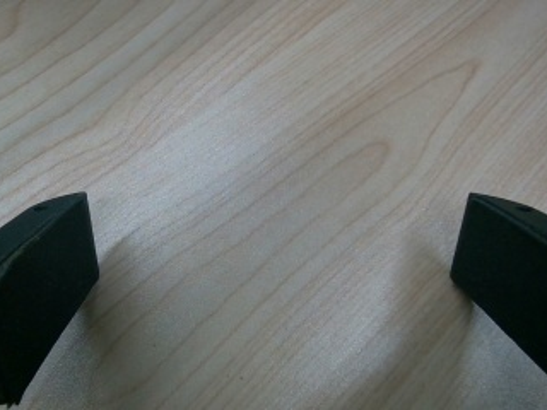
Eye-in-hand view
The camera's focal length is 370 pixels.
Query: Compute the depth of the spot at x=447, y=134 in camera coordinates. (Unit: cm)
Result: 10.4 cm.
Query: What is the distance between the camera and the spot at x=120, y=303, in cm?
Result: 7.8 cm.
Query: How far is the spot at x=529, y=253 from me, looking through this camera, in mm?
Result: 66 mm.
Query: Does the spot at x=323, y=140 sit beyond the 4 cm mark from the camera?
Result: Yes.
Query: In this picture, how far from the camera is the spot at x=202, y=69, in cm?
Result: 10.6 cm.
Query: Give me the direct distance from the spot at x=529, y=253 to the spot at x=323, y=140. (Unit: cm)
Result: 5.1 cm.
